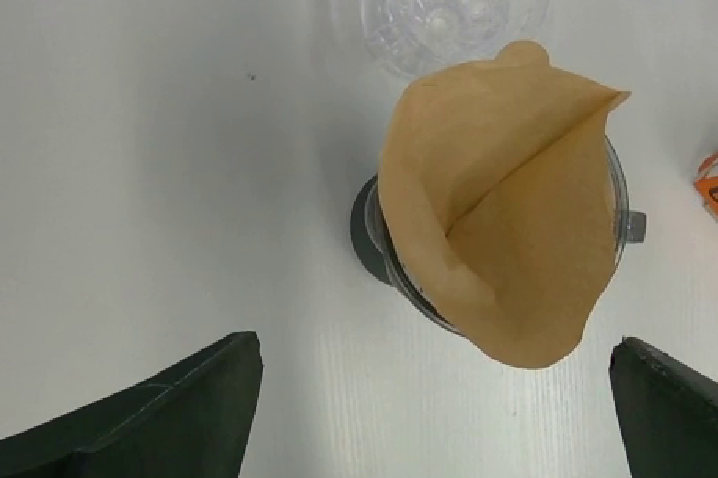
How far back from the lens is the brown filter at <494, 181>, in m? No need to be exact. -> 0.28m
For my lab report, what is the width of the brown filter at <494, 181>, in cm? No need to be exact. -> 9cm
